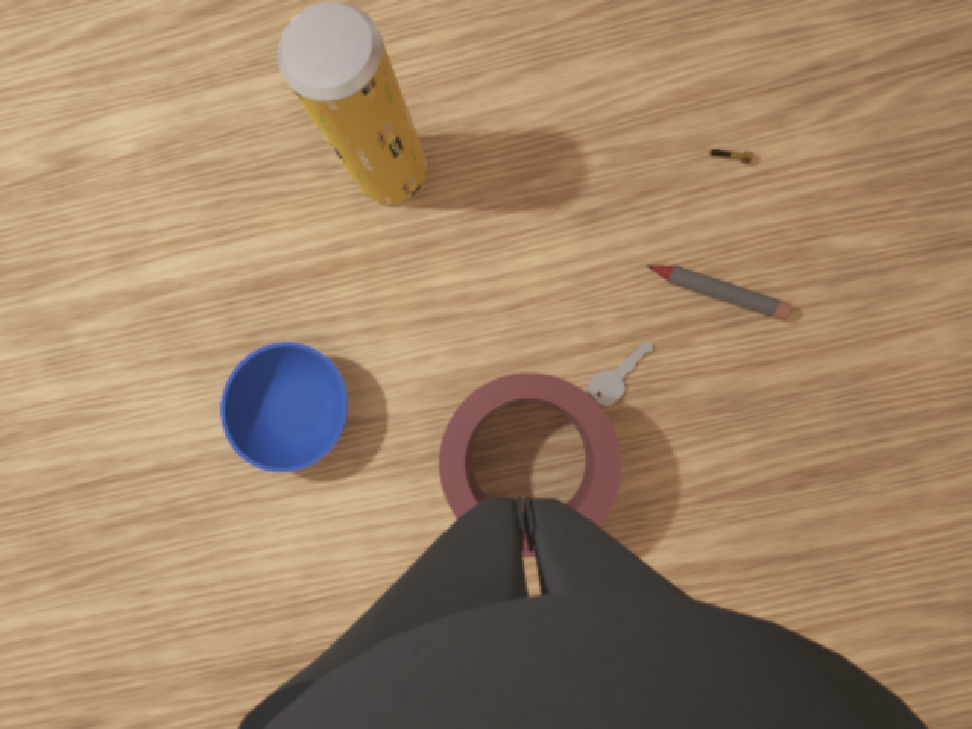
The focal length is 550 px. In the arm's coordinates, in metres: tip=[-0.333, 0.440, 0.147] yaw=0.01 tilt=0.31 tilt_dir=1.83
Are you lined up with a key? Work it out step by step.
Key: pixel (614, 378)
Spot straight below the gripper: (523, 456)
Offset right in the picture ≈ 0.060 m
Offset up in the picture ≈ 0.053 m
Picture right, in the arm's axes = (cos(yaw), sin(yaw)) = (cos(0.01), sin(0.01)) = (1.000, 0.010)
Picture up, in the arm's axes = (-sin(yaw), cos(yaw)) = (-0.010, 1.000)
Move = offset right × picture right + offset up × picture up = 0.060 × (1.000, 0.010) + 0.053 × (-0.010, 1.000) = (0.059, 0.054) m
Goal = tip + move = (-0.333, 0.440) + (0.059, 0.054) = (-0.274, 0.494) m
Length of the move = √(0.059² + 0.054²) = 0.080 m
Lined up (within 0.02 m)? 0.080 ≥ 0.02, so no
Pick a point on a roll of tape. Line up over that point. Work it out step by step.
Roll of tape: pixel (539, 389)
Spot straight below the gripper: (523, 456)
Offset right in the picture ≈ 0.008 m
Offset up in the picture ≈ 0.042 m
Picture right, in the arm's axes = (cos(yaw), sin(yaw)) = (cos(0.01), sin(0.01)) = (1.000, 0.010)
Picture up, in the arm's axes = (-sin(yaw), cos(yaw)) = (-0.010, 1.000)
Move = offset right × picture right + offset up × picture up = 0.008 × (1.000, 0.010) + 0.042 × (-0.010, 1.000) = (0.008, 0.042) m
Goal = tip + move = (-0.333, 0.440) + (0.008, 0.042) = (-0.325, 0.482) m
Length of the move = √(0.008² + 0.042²) = 0.043 m
Lined up to begin with (within 0.02 m)? 0.043 ≥ 0.02, so no
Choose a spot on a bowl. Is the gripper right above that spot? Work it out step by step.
Bowl: pixel (283, 407)
Spot straight below the gripper: (523, 456)
Offset right in the picture ≈ -0.167 m
Offset up in the picture ≈ 0.027 m
Picture right, in the arm's axes = (cos(yaw), sin(yaw)) = (cos(0.01), sin(0.01)) = (1.000, 0.010)
Picture up, in the arm's axes = (-sin(yaw), cos(yaw)) = (-0.010, 1.000)
Move = offset right × picture right + offset up × picture up = -0.167 × (1.000, 0.010) + 0.027 × (-0.010, 1.000) = (-0.167, 0.025) m
Goal = tip + move = (-0.333, 0.440) + (-0.167, 0.025) = (-0.500, 0.465) m
Length of the move = √((-0.167)² + 0.025²) = 0.169 m
Lined up (within 0.02 m)? 0.169 ≥ 0.02, so no
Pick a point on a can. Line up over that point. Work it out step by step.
Can: pixel (354, 97)
Spot straight below the gripper: (523, 456)
Offset right in the picture ≈ -0.088 m
Offset up in the picture ≈ 0.178 m
Picture right, in the arm's axes = (cos(yaw), sin(yaw)) = (cos(0.01), sin(0.01)) = (1.000, 0.010)
Picture up, in the arm's axes = (-sin(yaw), cos(yaw)) = (-0.010, 1.000)
Move = offset right × picture right + offset up × picture up = -0.088 × (1.000, 0.010) + 0.178 × (-0.010, 1.000) = (-0.090, 0.177) m
Goal = tip + move = (-0.333, 0.440) + (-0.090, 0.177) = (-0.423, 0.617) m
Length of the move = √((-0.090)² + 0.177²) = 0.199 m
Lined up to begin with (within 0.02 m)? 0.199 ≥ 0.02, so no
